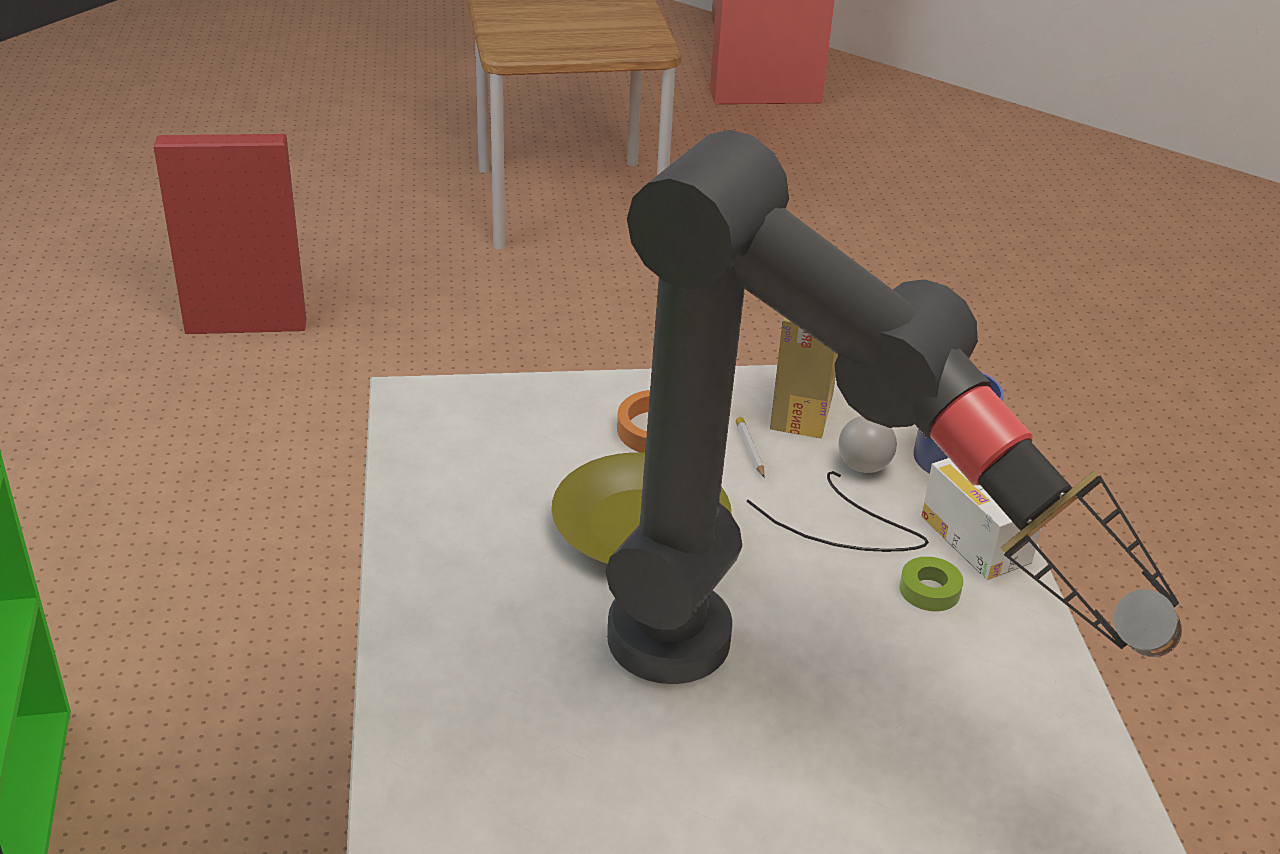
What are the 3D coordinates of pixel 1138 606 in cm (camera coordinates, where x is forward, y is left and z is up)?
(116.2, -38.3, -13.8)

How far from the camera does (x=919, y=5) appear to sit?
14.105 ft

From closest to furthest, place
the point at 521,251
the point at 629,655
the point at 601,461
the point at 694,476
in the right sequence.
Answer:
1. the point at 694,476
2. the point at 629,655
3. the point at 601,461
4. the point at 521,251

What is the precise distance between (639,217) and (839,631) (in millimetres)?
550

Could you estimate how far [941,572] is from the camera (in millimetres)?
1599

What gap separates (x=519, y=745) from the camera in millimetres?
1407

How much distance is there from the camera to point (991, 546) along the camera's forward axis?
1.591 m

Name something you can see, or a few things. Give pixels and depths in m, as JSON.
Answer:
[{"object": "pencil", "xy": [750, 445], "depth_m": 1.771}]

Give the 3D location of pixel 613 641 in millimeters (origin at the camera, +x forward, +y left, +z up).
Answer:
(1487, 26, -211)

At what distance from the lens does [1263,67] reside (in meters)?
3.830

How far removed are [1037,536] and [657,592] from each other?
0.455 meters

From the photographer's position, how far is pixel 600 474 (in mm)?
1707

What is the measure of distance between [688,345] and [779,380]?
1.709 feet

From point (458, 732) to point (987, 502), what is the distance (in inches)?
23.73

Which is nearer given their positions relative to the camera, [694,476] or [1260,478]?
[694,476]

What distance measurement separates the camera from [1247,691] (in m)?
2.486

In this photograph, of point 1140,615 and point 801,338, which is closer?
point 1140,615

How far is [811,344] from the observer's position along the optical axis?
1.728 m
